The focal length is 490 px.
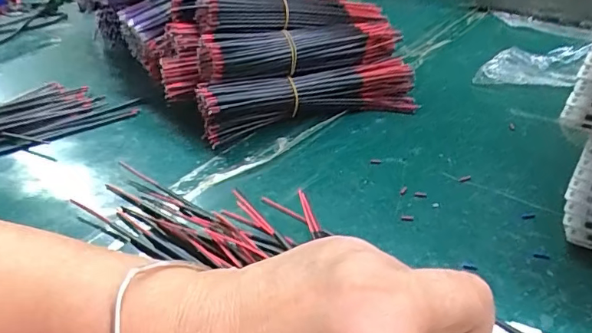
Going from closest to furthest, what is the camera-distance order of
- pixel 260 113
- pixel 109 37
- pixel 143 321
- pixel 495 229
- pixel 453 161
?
pixel 143 321 < pixel 495 229 < pixel 453 161 < pixel 260 113 < pixel 109 37

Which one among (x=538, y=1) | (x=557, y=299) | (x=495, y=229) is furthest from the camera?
(x=538, y=1)

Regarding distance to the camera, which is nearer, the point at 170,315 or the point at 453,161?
the point at 170,315

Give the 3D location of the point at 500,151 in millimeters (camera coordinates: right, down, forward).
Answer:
(162, -12, 386)

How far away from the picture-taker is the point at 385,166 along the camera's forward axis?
0.383 m

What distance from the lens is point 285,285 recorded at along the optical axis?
0.628 feet

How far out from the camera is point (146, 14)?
0.502 metres

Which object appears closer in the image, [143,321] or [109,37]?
[143,321]

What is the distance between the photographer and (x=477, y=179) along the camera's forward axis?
1.175 ft

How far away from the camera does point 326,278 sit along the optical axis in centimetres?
18.0

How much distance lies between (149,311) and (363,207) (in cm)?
18.8

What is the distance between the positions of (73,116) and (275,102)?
21.3 centimetres

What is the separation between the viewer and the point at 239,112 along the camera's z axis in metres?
0.420

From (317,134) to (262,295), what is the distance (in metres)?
0.249

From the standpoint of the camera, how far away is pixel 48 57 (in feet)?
2.175

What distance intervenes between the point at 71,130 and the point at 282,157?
220mm

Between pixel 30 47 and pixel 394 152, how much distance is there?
588mm

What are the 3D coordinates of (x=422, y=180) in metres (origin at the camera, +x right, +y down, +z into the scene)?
(0.095, 0.011, 0.365)

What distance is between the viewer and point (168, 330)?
190 mm

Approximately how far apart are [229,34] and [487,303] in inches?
12.47

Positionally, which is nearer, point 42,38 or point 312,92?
point 312,92

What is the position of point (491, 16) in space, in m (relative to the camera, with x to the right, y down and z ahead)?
(0.247, -0.189, 0.613)

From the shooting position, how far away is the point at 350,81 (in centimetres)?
45.2
